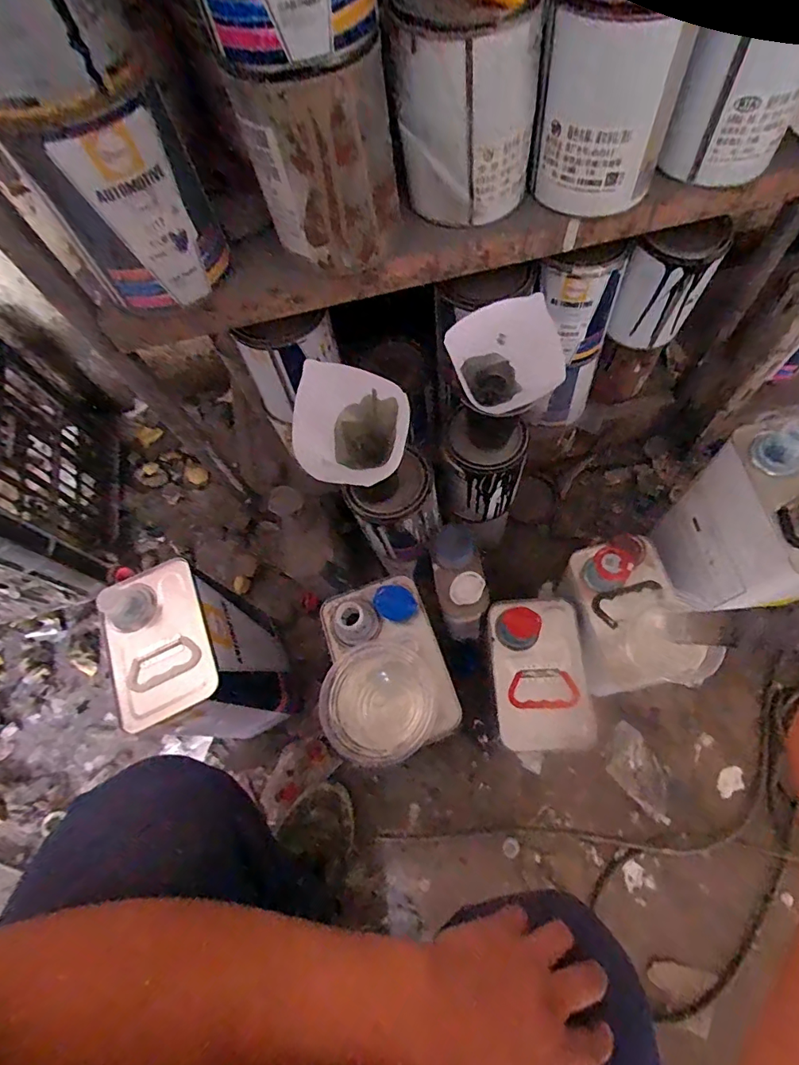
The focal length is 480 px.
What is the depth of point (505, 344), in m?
0.46
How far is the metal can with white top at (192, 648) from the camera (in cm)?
60.8
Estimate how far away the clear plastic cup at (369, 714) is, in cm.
41.8
